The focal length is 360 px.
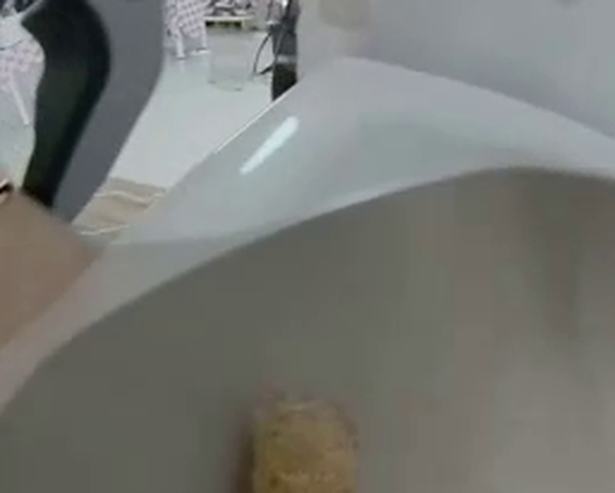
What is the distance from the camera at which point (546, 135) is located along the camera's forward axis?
0.281 meters

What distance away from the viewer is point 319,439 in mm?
93

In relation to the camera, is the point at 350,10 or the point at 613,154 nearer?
the point at 613,154

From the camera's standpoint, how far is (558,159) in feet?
0.829

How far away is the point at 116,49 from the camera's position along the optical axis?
112 mm

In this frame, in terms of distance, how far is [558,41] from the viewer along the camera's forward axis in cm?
31.2

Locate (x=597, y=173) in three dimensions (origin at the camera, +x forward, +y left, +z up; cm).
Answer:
(24.6, -22.4, 6.8)

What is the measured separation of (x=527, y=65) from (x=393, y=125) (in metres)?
0.212

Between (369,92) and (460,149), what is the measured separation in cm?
9.3

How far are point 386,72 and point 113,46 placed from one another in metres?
0.280

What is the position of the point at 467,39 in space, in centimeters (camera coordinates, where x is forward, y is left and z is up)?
(35.1, -16.2, 22.0)

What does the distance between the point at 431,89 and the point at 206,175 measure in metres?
0.231

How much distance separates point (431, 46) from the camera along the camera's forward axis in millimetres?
369

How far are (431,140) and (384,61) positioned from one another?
19.9cm

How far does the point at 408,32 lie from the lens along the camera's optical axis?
372mm

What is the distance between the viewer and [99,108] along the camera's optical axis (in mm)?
117

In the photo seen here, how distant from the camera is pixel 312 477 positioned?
0.086 metres

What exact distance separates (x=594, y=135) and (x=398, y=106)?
0.675ft

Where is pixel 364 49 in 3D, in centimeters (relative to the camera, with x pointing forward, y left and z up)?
(39.9, -6.3, 22.4)
